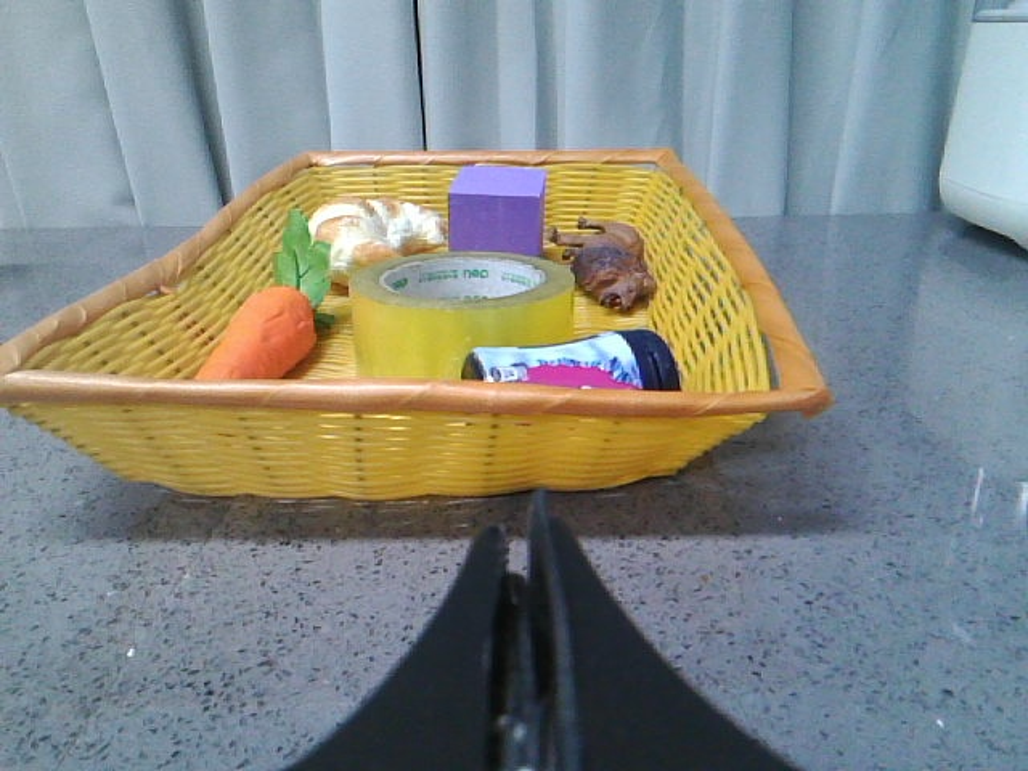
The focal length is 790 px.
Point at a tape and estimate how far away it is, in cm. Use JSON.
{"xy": [460, 310], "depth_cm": 34.0}
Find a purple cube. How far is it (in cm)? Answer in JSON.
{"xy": [495, 208], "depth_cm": 50.2}
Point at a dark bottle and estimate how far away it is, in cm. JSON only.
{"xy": [577, 365], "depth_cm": 29.9}
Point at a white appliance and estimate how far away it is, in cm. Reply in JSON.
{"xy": [988, 114], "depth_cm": 58.1}
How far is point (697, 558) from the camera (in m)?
0.273
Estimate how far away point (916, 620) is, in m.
0.242
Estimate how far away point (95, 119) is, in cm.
73.5
